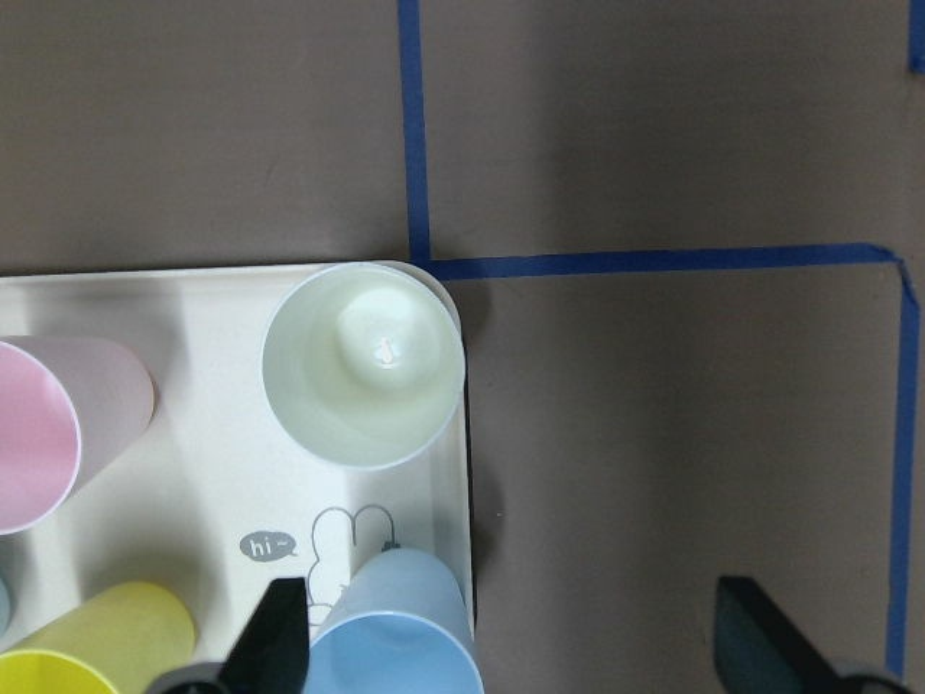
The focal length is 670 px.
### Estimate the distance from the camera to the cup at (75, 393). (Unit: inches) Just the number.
9.1

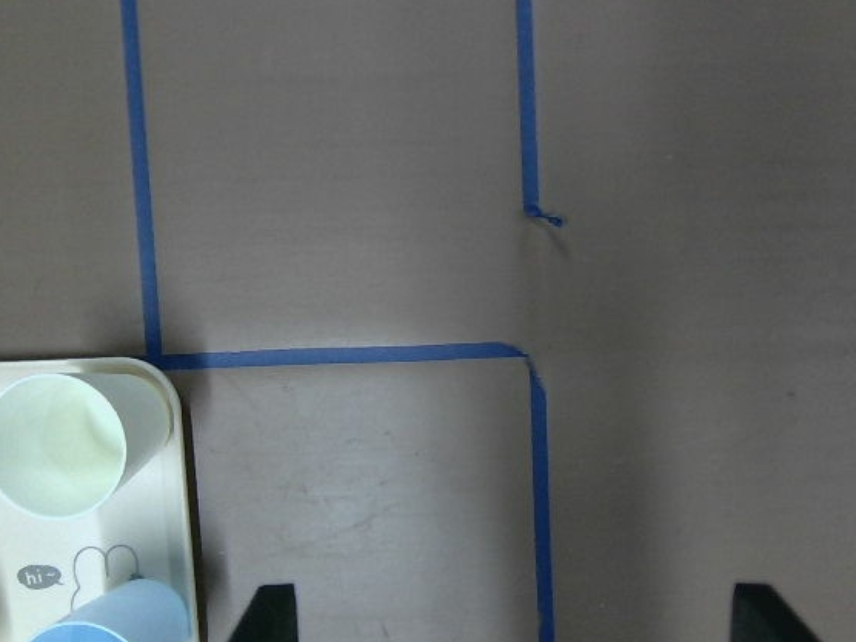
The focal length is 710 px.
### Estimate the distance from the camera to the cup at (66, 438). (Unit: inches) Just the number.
17.8

